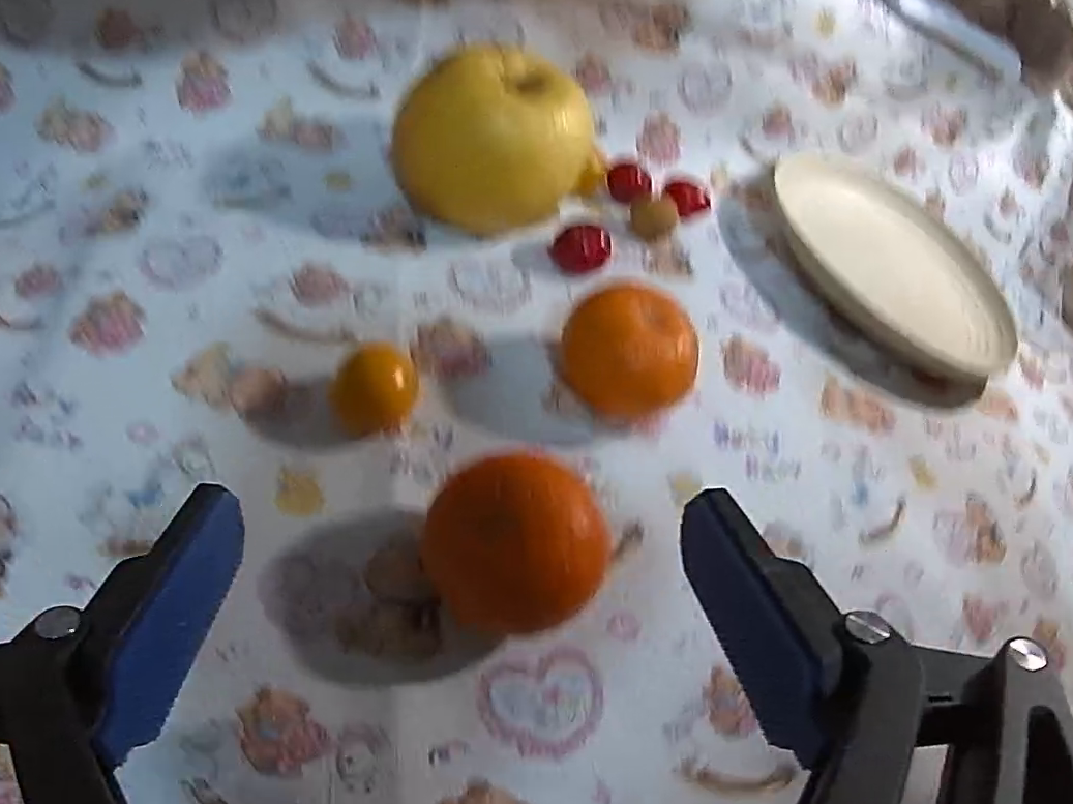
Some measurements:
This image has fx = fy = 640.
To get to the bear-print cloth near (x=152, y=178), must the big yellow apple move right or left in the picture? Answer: left
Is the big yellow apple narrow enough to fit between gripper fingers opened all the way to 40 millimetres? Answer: no
